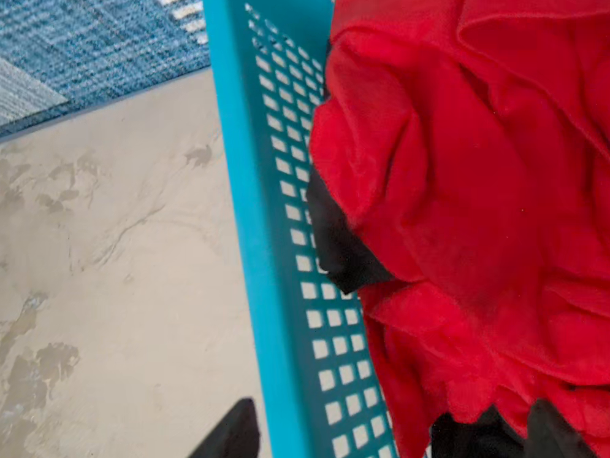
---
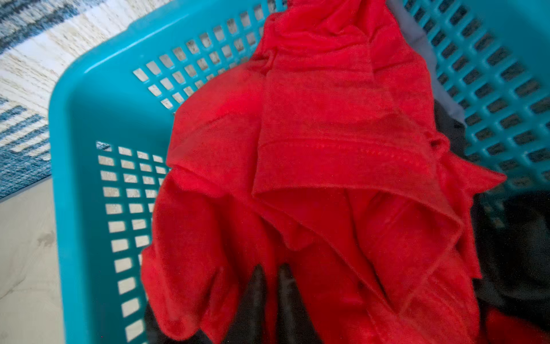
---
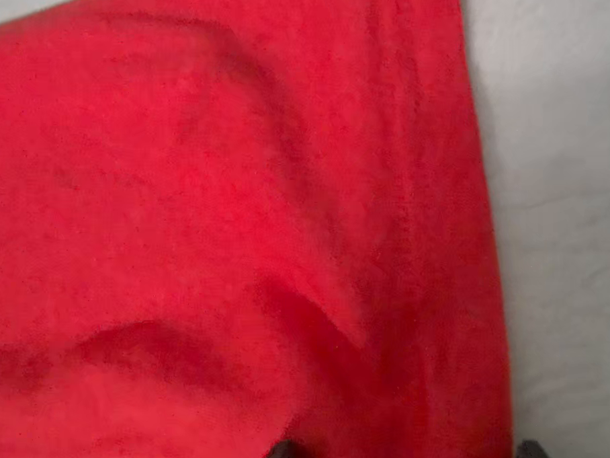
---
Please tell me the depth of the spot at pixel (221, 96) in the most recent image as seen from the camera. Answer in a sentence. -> The depth of the spot at pixel (221, 96) in the most recent image is 4.8 inches.
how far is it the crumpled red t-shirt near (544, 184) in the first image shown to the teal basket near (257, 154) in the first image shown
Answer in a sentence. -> The estimated distance from the teal basket near (257, 154) in the first image shown to the crumpled red t-shirt near (544, 184) in the first image shown is 4.4 inches.
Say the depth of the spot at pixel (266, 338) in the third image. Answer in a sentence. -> The camera's distance to the spot at pixel (266, 338) in the third image comes out to 4.5 inches.
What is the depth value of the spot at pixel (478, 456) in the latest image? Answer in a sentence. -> Measured from the camera, the spot at pixel (478, 456) in the latest image is 3.8 inches away.
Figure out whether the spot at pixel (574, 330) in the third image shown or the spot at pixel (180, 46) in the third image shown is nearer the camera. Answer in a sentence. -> The nearer to the camera, of the spot at pixel (180, 46) in the third image shown and the spot at pixel (574, 330) in the third image shown, is the spot at pixel (574, 330) in the third image shown.
